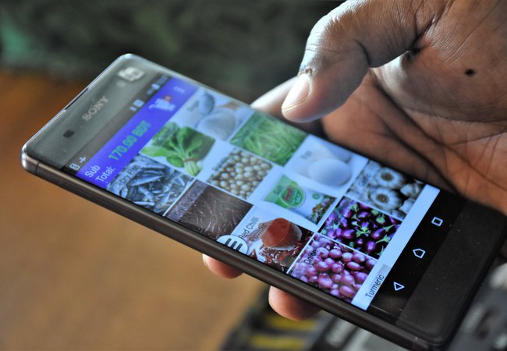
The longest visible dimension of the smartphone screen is 11.0 centimetres.
